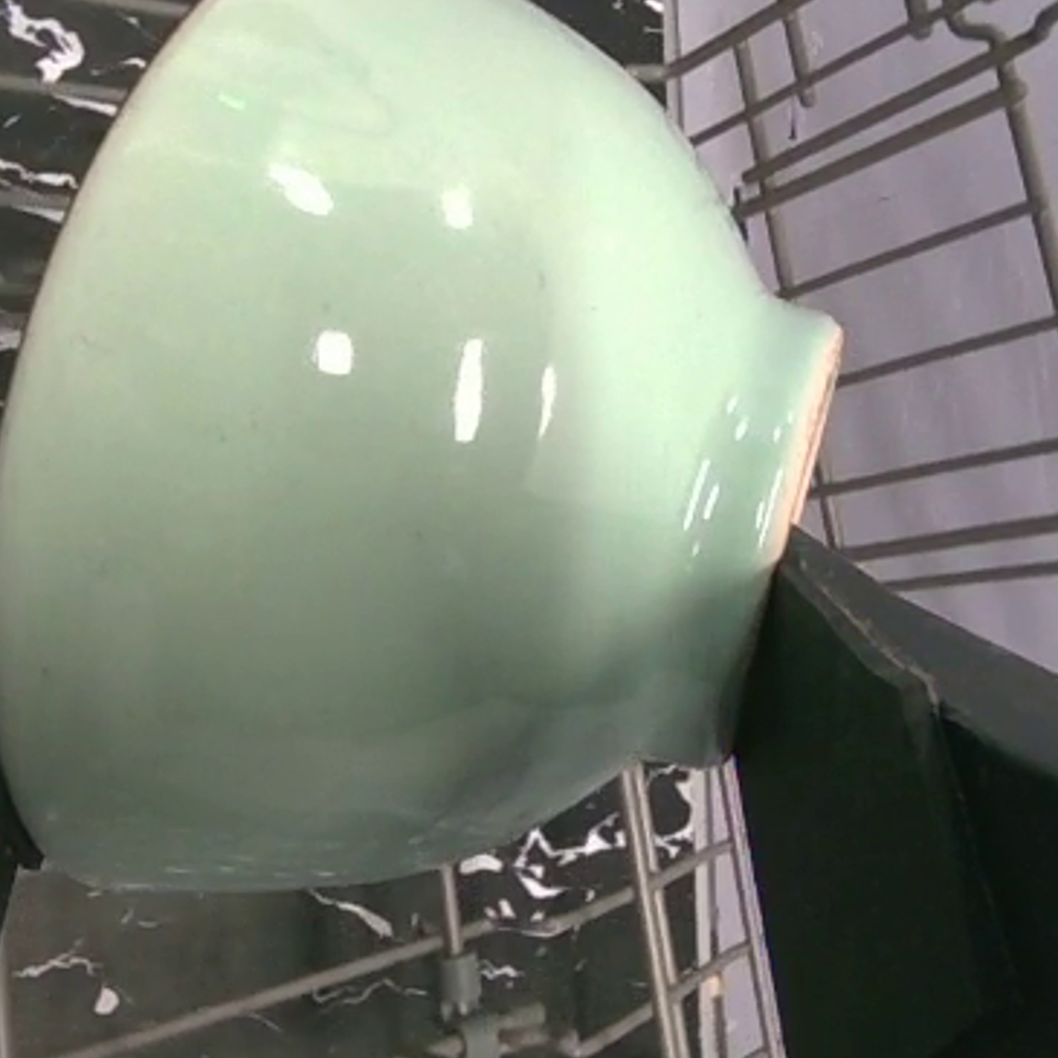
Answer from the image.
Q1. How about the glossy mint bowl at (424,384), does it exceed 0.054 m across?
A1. yes

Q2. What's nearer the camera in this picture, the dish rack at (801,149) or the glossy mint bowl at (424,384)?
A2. It's the glossy mint bowl.

